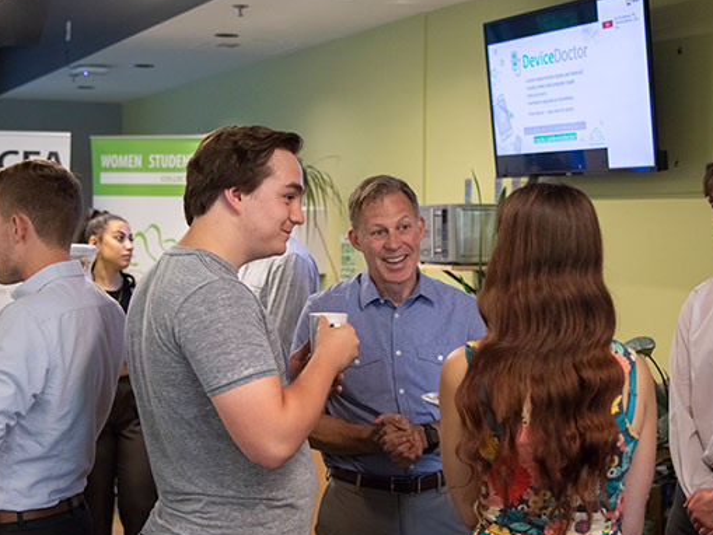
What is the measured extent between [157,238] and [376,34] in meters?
1.90

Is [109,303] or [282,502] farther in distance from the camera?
[109,303]

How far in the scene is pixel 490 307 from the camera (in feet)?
5.92

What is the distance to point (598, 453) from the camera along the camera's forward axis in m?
1.73

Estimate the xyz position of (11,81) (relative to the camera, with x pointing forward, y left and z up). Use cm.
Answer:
(1018, 329, 177)

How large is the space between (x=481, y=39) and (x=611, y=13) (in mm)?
1261

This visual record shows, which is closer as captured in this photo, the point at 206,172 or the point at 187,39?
the point at 206,172

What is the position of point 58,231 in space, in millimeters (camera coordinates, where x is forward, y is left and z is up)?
(2363, 665, 79)

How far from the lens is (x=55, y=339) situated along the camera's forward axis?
2220 mm

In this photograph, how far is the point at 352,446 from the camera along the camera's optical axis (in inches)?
98.0

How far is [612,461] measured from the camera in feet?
5.85

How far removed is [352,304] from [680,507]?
0.98 metres

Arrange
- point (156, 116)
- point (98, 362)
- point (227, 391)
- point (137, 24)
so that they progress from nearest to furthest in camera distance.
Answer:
point (227, 391) → point (98, 362) → point (137, 24) → point (156, 116)

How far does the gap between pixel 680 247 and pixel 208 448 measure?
114 inches

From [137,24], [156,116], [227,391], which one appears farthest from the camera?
[156,116]

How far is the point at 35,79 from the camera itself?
9426 mm

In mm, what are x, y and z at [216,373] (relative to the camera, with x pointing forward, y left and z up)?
(1691, 225, -170)

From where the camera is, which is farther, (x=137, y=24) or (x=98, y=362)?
(x=137, y=24)

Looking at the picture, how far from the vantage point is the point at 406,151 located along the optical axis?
6.07 m

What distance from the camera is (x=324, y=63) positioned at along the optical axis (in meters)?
7.00

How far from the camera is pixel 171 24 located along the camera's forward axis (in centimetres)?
647

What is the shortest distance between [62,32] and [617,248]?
547 centimetres

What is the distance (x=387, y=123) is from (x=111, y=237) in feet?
6.94
